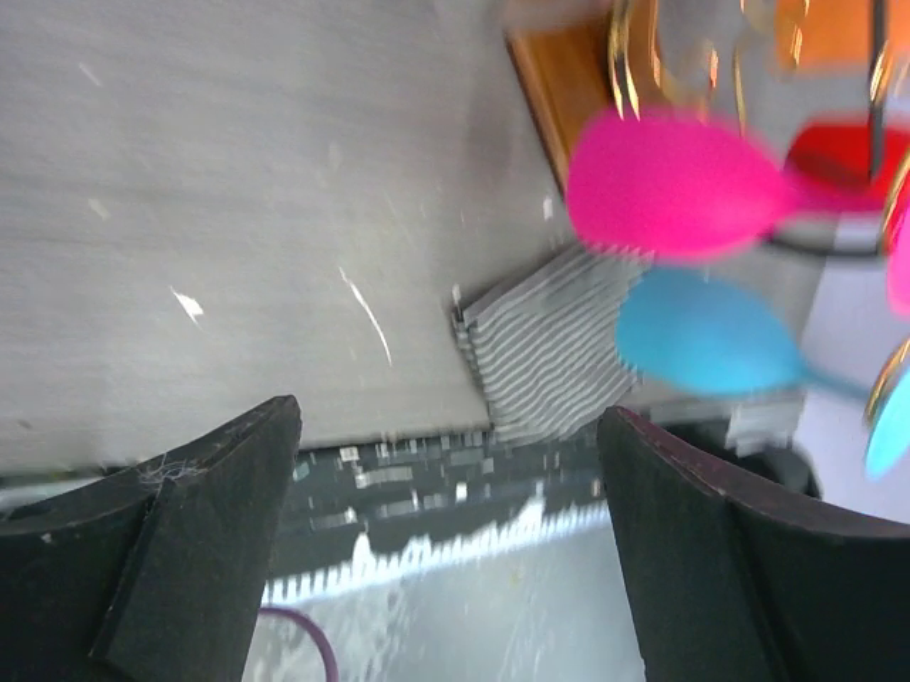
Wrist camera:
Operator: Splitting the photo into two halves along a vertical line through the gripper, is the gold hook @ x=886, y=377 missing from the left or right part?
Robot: left
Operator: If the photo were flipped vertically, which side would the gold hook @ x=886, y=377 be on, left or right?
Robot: right
